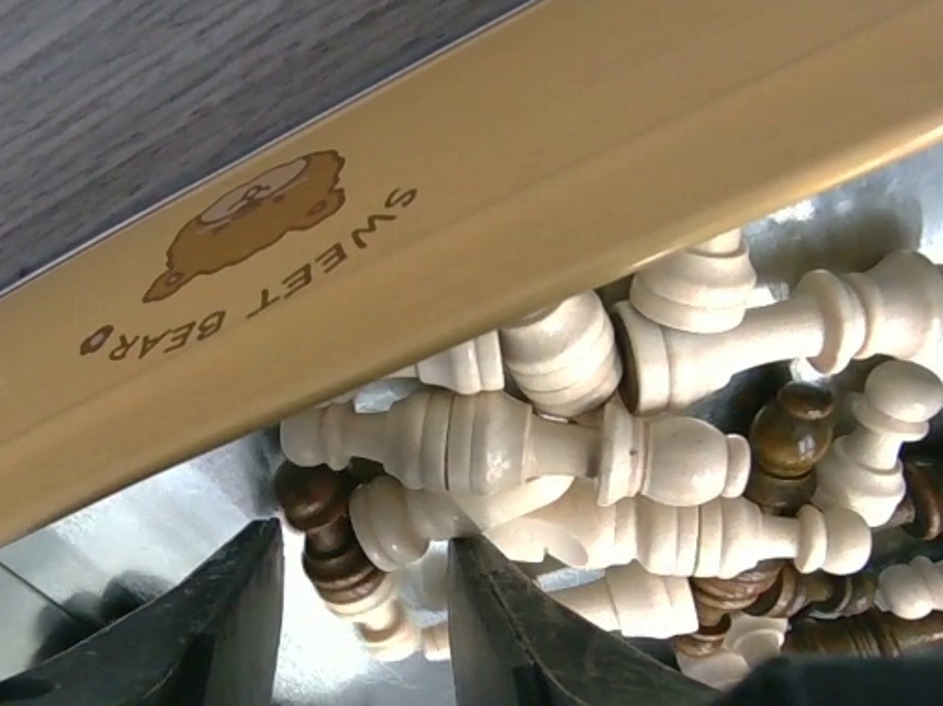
1. If someone blew on the dark brown pawn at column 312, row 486 from the side facing the middle of the photo, which way would it drift in the image, left or right?
left
2. Which side of the dark brown pawn do I nudge, right or left, so it ends up farther from the middle of the image?
right
